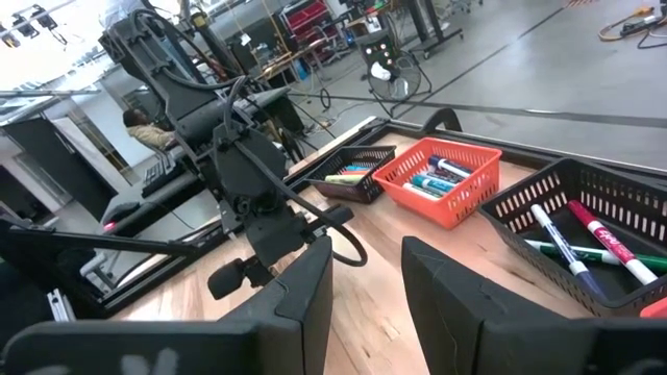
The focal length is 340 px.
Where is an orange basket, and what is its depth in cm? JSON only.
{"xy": [448, 209], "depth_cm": 39.6}
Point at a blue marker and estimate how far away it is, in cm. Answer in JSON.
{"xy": [579, 269], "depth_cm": 27.9}
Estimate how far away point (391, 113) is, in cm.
332.6
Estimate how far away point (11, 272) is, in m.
0.589
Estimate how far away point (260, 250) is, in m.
0.337
